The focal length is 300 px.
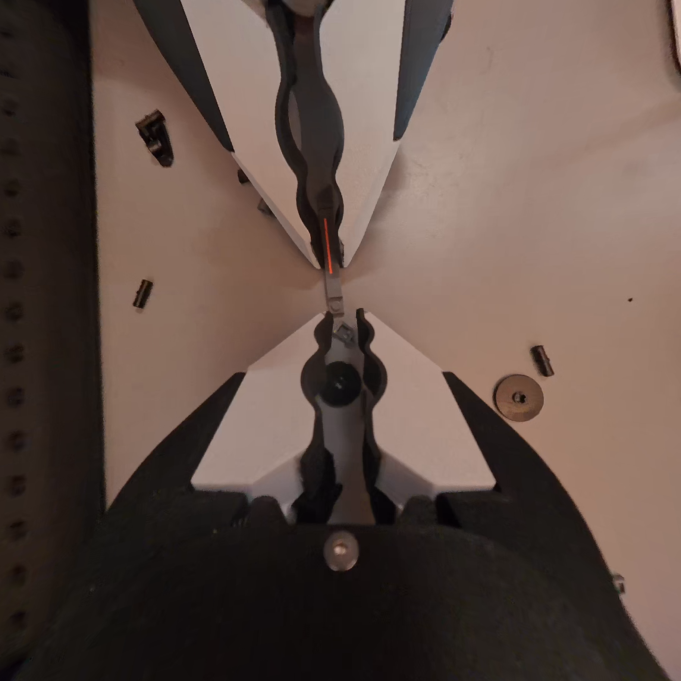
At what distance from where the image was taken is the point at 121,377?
0.172 meters

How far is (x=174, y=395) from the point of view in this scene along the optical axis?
16.9cm

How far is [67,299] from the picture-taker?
0.163 meters

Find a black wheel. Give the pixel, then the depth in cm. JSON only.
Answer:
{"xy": [339, 383], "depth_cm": 16.0}

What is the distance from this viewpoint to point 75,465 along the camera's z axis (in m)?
0.158

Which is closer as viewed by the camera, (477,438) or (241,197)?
(477,438)

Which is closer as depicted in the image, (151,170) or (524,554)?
(524,554)

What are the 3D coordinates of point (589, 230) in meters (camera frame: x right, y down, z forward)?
(0.132, -0.058, 0.156)

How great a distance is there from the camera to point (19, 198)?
0.159 m

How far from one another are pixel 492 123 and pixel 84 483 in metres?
0.292

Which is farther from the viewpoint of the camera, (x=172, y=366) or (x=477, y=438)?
(x=172, y=366)

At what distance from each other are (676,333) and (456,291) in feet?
0.365

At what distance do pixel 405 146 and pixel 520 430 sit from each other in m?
0.165

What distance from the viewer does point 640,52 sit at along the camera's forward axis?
0.159 meters

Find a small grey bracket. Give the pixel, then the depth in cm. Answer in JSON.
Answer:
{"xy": [345, 333], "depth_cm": 16.3}

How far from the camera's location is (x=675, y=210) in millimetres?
153

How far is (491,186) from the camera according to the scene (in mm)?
162

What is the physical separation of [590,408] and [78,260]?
0.931ft

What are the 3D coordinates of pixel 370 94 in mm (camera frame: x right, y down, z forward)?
(10, -82, 100)
